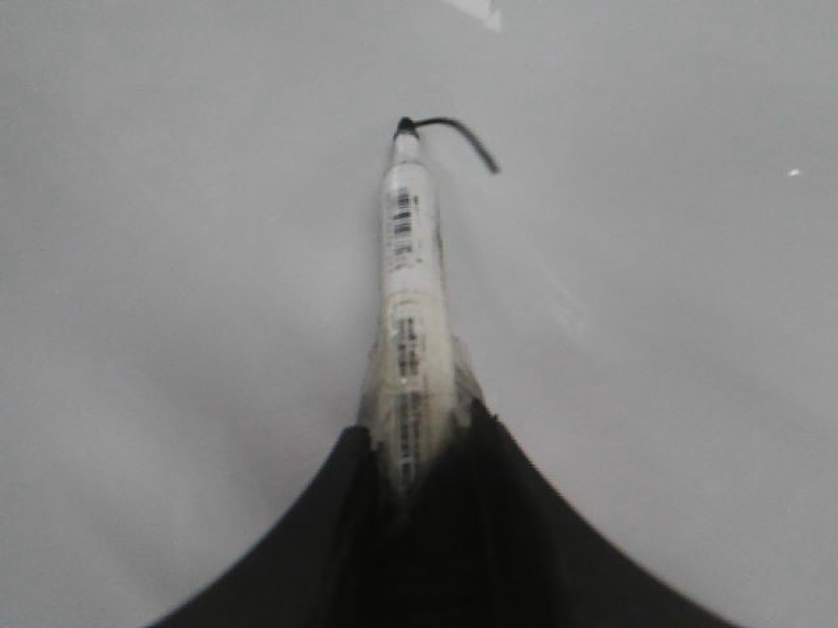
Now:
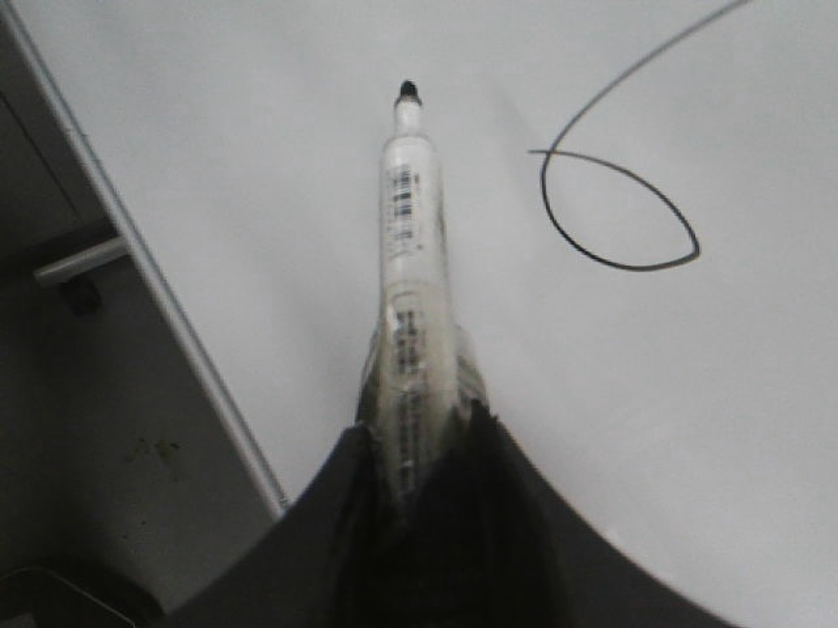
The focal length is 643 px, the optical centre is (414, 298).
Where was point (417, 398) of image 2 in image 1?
moved
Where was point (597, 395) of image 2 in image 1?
hidden
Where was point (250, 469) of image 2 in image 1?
out of view
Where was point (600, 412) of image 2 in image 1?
hidden
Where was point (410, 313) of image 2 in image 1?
moved
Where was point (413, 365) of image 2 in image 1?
moved
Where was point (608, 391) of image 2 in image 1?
hidden
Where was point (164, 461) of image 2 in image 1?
out of view
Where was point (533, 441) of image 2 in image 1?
hidden
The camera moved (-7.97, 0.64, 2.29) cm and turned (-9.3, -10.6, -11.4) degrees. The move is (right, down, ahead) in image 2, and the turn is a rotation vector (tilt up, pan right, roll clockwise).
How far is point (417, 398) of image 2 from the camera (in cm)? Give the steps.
In image 1: it moved, so can't triangulate
Depth: about 11.7 cm
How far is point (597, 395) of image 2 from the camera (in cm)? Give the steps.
In image 1: hidden, so can't triangulate
Depth: about 21.6 cm
